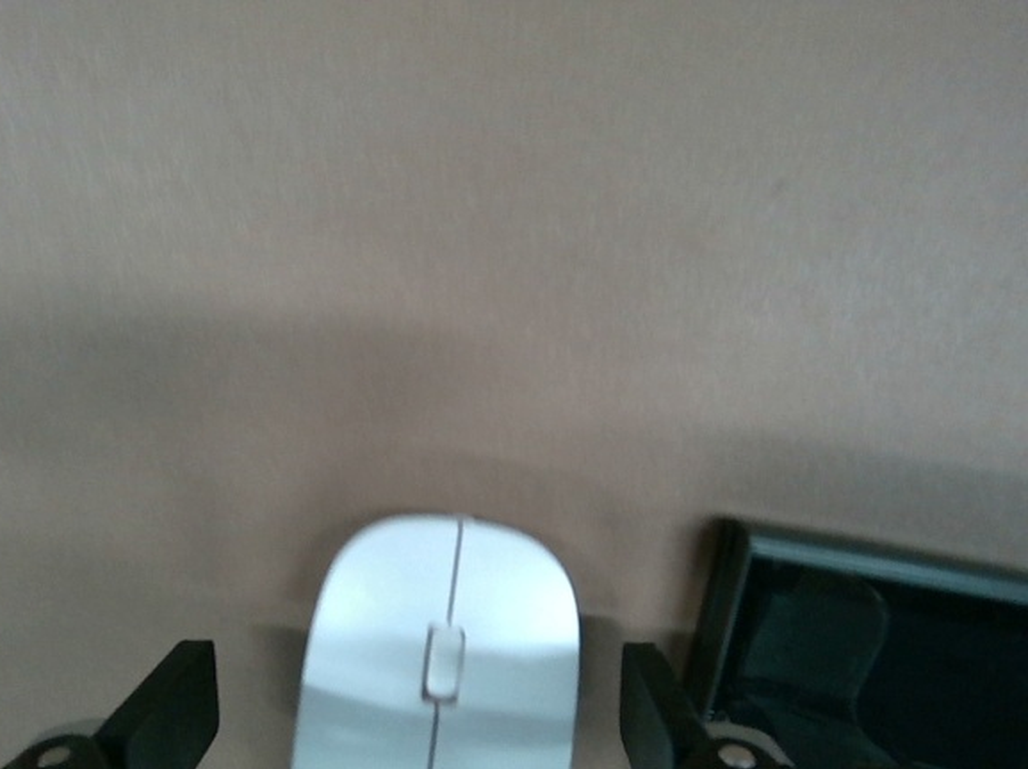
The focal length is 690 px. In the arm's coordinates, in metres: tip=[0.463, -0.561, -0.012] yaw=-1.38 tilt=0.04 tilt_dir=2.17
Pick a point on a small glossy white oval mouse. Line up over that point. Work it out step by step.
Small glossy white oval mouse: pixel (435, 695)
Spot straight below the gripper: (420, 695)
Error right in the image: about 0.006 m
Error up in the image: about 0.016 m
Image right, in the arm's axes = (cos(yaw), sin(yaw)) = (cos(-1.38), sin(-1.38)) = (0.190, -0.982)
Image up, in the arm's axes = (-sin(yaw), cos(yaw)) = (0.982, 0.190)
Move = error right * image right + error up * image up = 0.006 * (0.190, -0.982) + 0.016 * (0.982, 0.190) = (0.017, -0.003) m
Target = tip + move = (0.463, -0.561) + (0.017, -0.003) = (0.480, -0.564) m
Length of the move = sqrt(0.017^2 + (-0.003)^2) = 0.017 m
Already lined up (within 0.02 m)? 0.017 < 0.02, so yes
